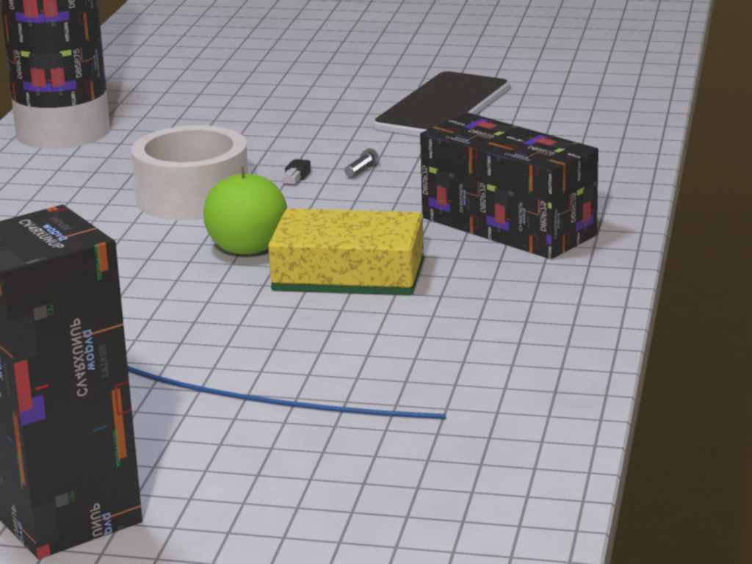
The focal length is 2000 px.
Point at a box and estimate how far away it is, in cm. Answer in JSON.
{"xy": [510, 184], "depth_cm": 158.4}
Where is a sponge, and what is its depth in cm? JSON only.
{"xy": [346, 252], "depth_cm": 152.2}
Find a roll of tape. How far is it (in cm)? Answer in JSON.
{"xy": [178, 178], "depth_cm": 166.3}
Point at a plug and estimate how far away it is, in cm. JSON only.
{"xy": [296, 171], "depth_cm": 174.6}
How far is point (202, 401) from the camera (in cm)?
138.8
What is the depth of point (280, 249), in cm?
152.9
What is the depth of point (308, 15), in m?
2.19
